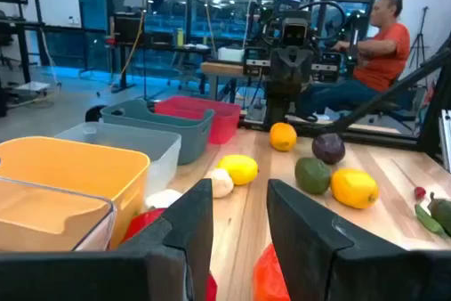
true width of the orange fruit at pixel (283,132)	57 mm
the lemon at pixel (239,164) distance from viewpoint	467 mm
